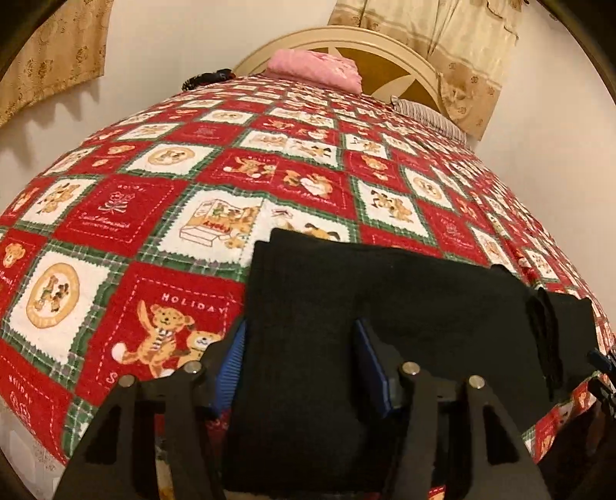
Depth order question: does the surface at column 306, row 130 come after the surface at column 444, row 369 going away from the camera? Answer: yes
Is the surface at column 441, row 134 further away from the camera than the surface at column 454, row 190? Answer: yes
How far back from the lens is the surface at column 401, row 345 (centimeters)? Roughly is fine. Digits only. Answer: 11
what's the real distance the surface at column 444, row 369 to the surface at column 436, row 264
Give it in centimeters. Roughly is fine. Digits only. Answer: 7
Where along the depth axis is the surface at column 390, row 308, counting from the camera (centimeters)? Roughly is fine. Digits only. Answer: 12
